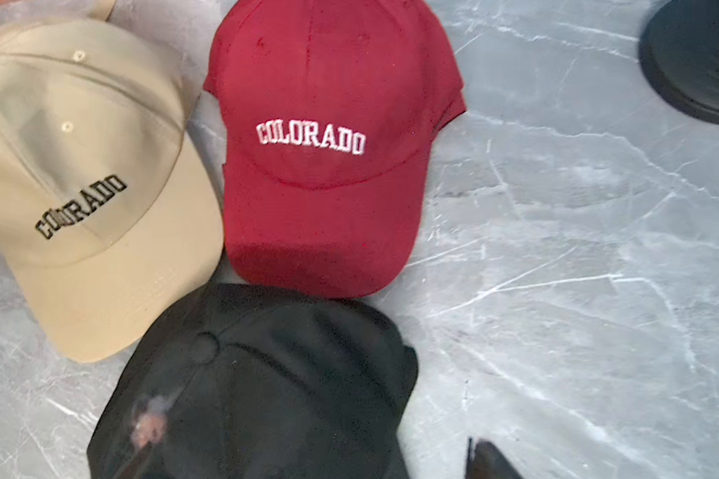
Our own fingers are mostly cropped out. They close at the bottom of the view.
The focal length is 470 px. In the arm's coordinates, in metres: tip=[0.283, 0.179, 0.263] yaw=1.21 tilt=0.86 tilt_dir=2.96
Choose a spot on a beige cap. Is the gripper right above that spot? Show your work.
Beige cap: at (74, 177)
Where the gripper would land: (381, 427)
Gap right in the image ≈ -0.211 m
Gap up in the image ≈ 0.150 m
Image right, in the arm's axes = (cos(yaw), sin(yaw)) = (cos(1.21), sin(1.21)) = (0.353, 0.936)
Image up, in the arm's axes = (-sin(yaw), cos(yaw)) = (-0.936, 0.353)
Move = gap right × image right + gap up × image up = -0.211 × (0.353, 0.936) + 0.150 × (-0.936, 0.353) = (-0.215, -0.145) m
Goal = tip + move = (0.283, 0.179) + (-0.215, -0.145) = (0.068, 0.034) m
Distance to move = √((-0.215)² + (-0.145)²) = 0.259 m
Lined up (within 0.02 m)? 0.259 ≥ 0.02, so no
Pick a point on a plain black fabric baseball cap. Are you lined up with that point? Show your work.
Plain black fabric baseball cap: at (276, 377)
Where the gripper would land: (381, 427)
Gap right in the image ≈ -0.052 m
Gap up in the image ≈ 0.023 m
Image right, in the arm's axes = (cos(yaw), sin(yaw)) = (cos(1.21), sin(1.21)) = (0.353, 0.936)
Image up, in the arm's axes = (-sin(yaw), cos(yaw)) = (-0.936, 0.353)
Move = gap right × image right + gap up × image up = -0.052 × (0.353, 0.936) + 0.023 × (-0.936, 0.353) = (-0.040, -0.041) m
Goal = tip + move = (0.283, 0.179) + (-0.040, -0.041) = (0.243, 0.138) m
Distance to move = √((-0.040)² + (-0.041)²) = 0.057 m
Lined up (within 0.02 m)? 0.057 ≥ 0.02, so no
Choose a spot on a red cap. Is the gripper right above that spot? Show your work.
Red cap: at (337, 83)
Where the gripper would land: (381, 427)
Gap right in the image ≈ -0.019 m
Gap up in the image ≈ 0.196 m
Image right, in the arm's axes = (cos(yaw), sin(yaw)) = (cos(1.21), sin(1.21)) = (0.353, 0.936)
Image up, in the arm's axes = (-sin(yaw), cos(yaw)) = (-0.936, 0.353)
Move = gap right × image right + gap up × image up = -0.019 × (0.353, 0.936) + 0.196 × (-0.936, 0.353) = (-0.190, 0.051) m
Goal = tip + move = (0.283, 0.179) + (-0.190, 0.051) = (0.093, 0.230) m
Distance to move = √((-0.190)² + 0.051²) = 0.197 m
Lined up (within 0.02 m)? 0.197 ≥ 0.02, so no
